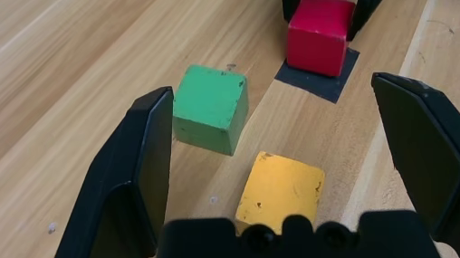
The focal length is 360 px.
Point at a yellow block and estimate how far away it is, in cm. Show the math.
Position in the image: (281, 189)
Opposite edges: (243, 188), (316, 213)
Span in the image = sqrt((316 - 243)**2 + (213 - 188)**2) = 77 px
True span ~ 3.9 cm
Depth = focal length * true span / span in the image = 360 * 3.9 / 77 = 18.2 cm
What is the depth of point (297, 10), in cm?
25.6
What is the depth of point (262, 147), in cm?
24.4
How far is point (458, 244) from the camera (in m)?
0.083
